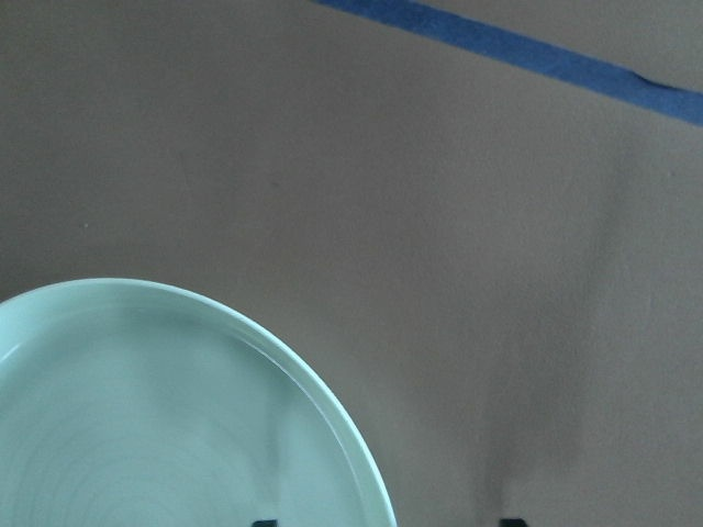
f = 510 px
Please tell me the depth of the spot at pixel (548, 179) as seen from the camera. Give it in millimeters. around 161 millimeters
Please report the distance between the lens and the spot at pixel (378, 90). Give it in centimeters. around 16.9 centimeters
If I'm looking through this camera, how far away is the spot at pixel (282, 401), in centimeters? around 17.0 centimeters
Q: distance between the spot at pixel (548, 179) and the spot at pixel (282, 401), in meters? around 0.112 meters
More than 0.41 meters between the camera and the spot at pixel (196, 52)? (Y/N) N
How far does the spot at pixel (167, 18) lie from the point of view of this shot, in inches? around 7.1 inches
